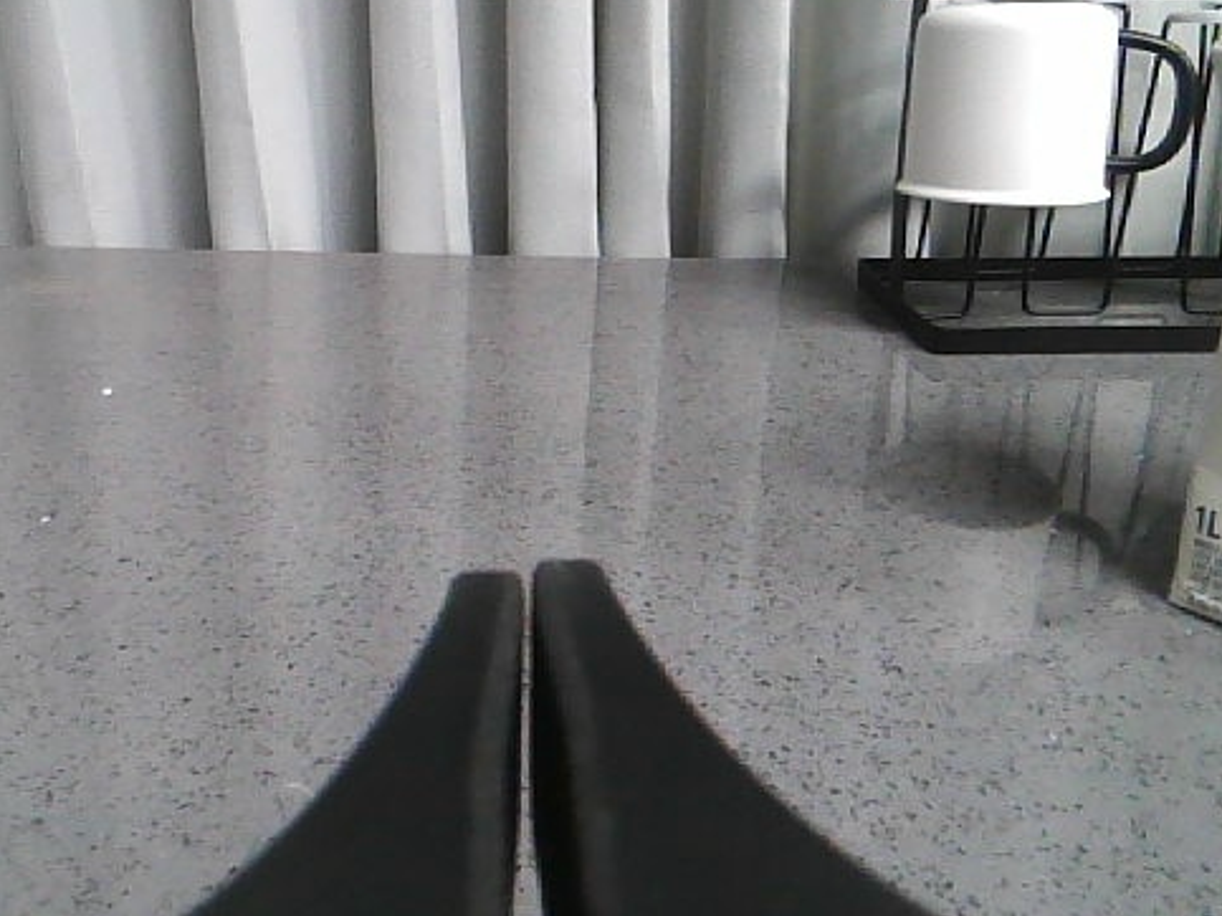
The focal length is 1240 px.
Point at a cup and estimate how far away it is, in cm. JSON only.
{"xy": [1008, 107], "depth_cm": 55.6}
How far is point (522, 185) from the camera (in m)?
0.775
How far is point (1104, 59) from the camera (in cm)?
55.3
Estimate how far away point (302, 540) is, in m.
0.419
